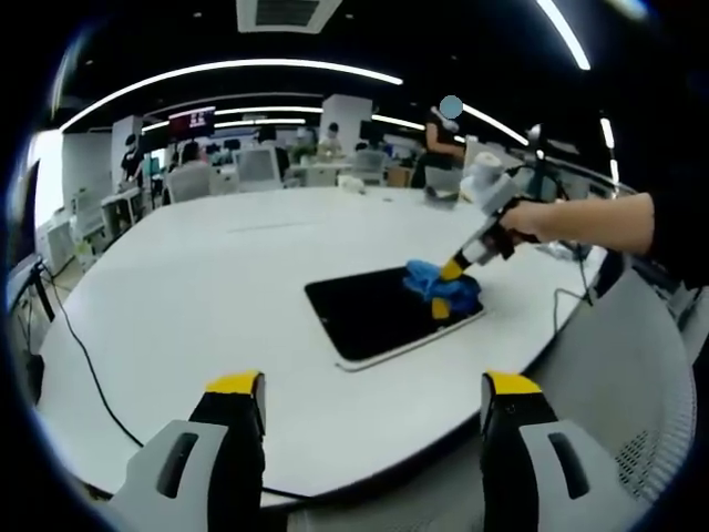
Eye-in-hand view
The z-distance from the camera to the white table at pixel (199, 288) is 29.2 cm.
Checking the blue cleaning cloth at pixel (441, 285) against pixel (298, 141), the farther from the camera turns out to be pixel (298, 141).
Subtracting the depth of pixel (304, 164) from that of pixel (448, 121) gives -160.4 cm.
